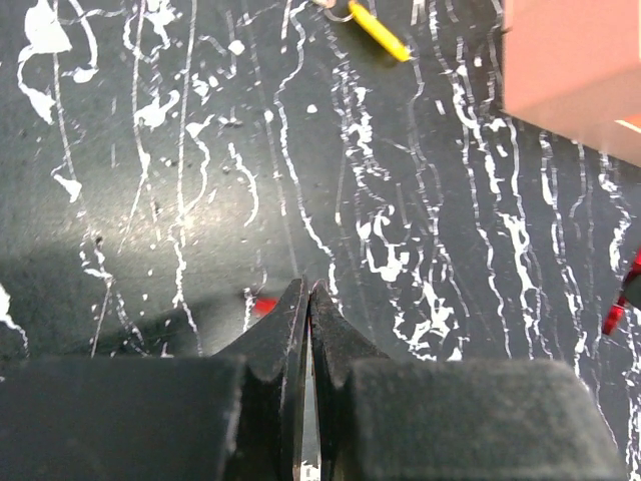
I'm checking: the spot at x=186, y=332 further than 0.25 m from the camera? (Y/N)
N.
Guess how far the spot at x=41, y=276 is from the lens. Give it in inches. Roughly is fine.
6 in.
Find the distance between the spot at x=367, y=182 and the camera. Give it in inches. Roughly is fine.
9 in.
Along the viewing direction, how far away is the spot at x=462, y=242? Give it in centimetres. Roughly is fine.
27 cm.
